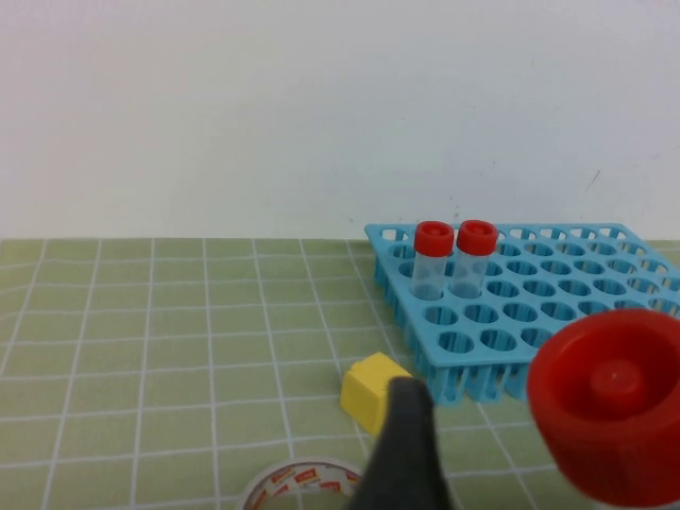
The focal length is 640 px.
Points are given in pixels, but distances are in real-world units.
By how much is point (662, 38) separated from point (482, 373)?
1.332ft

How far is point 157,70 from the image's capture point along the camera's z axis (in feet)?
1.902

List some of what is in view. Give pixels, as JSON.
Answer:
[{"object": "clear test tube", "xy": [606, 410]}]

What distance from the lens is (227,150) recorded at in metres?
0.630

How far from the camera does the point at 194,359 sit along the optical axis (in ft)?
1.664

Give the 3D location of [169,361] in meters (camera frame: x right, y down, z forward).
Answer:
(-0.132, 0.078, 0.502)

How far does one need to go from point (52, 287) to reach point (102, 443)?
0.676 feet

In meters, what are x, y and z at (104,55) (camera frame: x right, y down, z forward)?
(-0.204, -0.178, 0.566)

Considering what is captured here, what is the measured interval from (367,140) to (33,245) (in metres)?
0.342

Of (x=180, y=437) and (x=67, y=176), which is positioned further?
(x=67, y=176)

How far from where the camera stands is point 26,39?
548 mm

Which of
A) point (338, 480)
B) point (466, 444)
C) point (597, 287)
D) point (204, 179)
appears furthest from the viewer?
point (204, 179)

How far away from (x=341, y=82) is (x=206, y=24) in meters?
0.131

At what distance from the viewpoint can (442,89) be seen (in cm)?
63.4

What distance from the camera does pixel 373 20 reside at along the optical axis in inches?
23.13

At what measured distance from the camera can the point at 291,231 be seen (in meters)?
0.690

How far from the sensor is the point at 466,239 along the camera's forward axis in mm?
502

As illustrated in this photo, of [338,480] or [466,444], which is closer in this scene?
[338,480]
